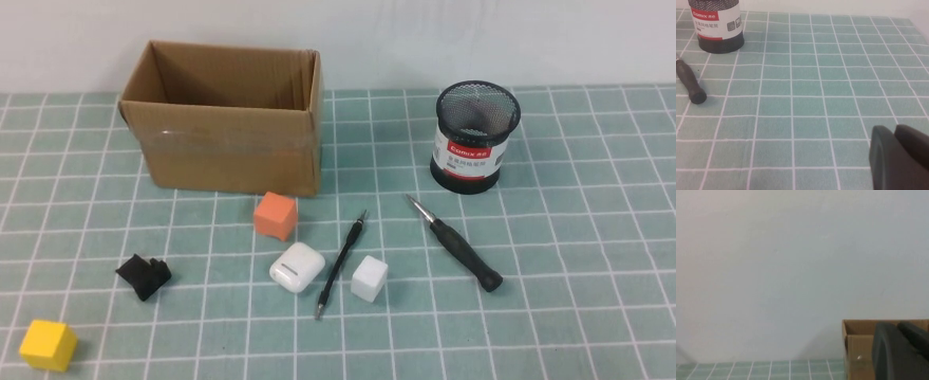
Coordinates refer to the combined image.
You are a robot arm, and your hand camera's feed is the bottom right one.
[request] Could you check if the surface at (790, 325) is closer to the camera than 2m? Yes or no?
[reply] Yes
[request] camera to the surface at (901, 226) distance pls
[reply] About 0.558m from the camera.
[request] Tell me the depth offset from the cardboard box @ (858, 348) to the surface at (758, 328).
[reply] That's about 0.169m.
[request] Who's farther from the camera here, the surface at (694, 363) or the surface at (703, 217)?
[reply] the surface at (694, 363)
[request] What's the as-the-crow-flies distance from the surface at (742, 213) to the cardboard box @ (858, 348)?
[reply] Straight line: 0.385m.
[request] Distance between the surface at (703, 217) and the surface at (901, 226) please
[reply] About 0.453m.
